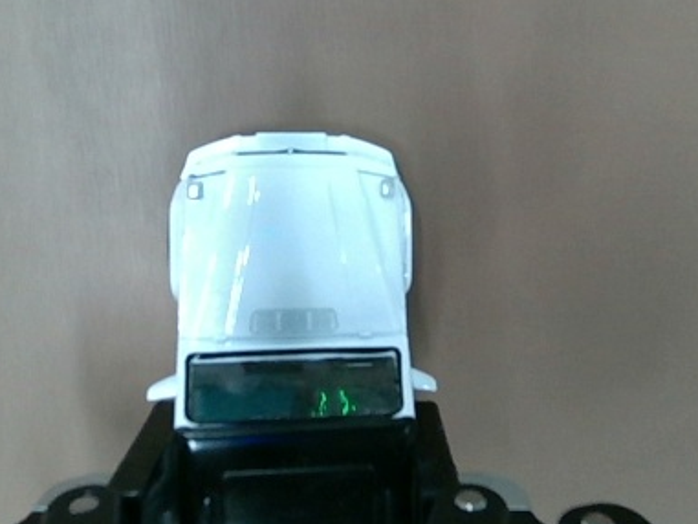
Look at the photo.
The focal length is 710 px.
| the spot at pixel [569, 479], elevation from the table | 0 mm |
